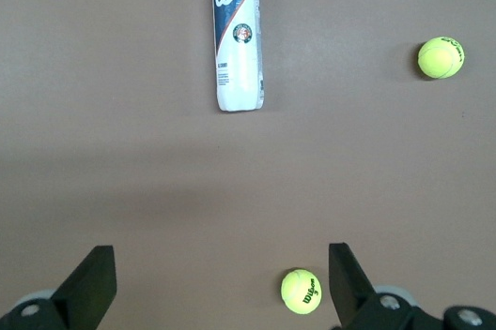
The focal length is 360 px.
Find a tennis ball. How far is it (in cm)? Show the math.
Position in the image: (441, 55)
Opposite edges: (441, 37), (441, 78)
Span in pixels = 78 - 37 = 41 px
Real span: about 6.5 cm
Depth = focal length * real span / span in pixels = 360 * 6.5 / 41 = 57.1 cm
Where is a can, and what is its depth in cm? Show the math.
Position in the image: (237, 13)
Opposite edges: (215, 41), (260, 39)
Span in pixels = sqrt((260 - 215)^2 + (41 - 39)^2) = 45 px
Real span: about 6.9 cm
Depth = focal length * real span / span in pixels = 360 * 6.9 / 45 = 55.2 cm
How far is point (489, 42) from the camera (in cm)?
61.7
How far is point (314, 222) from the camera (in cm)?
63.9
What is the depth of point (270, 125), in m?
0.625
